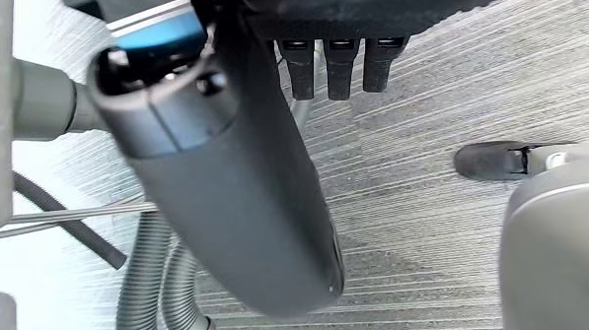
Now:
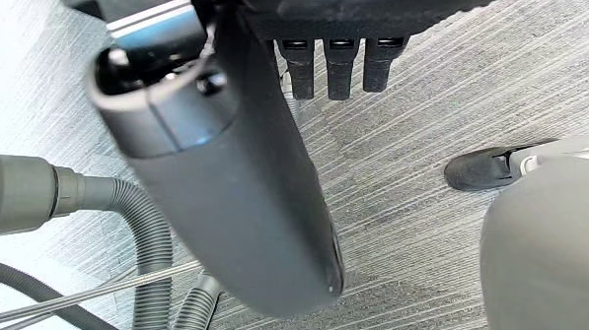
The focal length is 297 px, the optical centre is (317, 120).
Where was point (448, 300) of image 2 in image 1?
[430, 277]
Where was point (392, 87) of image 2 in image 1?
[419, 62]
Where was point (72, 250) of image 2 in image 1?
[76, 170]
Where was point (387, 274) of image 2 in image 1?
[376, 243]
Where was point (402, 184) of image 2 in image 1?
[408, 162]
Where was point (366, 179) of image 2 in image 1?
[373, 151]
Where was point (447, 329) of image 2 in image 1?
[423, 303]
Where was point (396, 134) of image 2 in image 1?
[413, 111]
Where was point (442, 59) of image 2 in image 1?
[479, 41]
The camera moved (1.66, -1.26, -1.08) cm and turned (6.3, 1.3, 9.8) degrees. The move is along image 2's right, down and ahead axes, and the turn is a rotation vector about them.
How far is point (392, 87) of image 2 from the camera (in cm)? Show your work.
Same point in image 1: (419, 62)
Lens distortion: small
Corrected for the turn = (419, 62) rotated by (-6.3, -1.3, -9.8) degrees = (401, 80)
Disparity in x = 401 - 392 = 9 px, too small to triangulate
Depth ≈ 63.0 cm
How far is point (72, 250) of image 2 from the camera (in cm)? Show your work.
Same point in image 1: (76, 170)
Lens distortion: small
Corrected for the turn = (76, 170) rotated by (-6.3, -1.3, -9.8) degrees = (72, 249)
Disparity in y = 249 - 250 = -1 px, too small to triangulate
Depth ≈ 111.5 cm
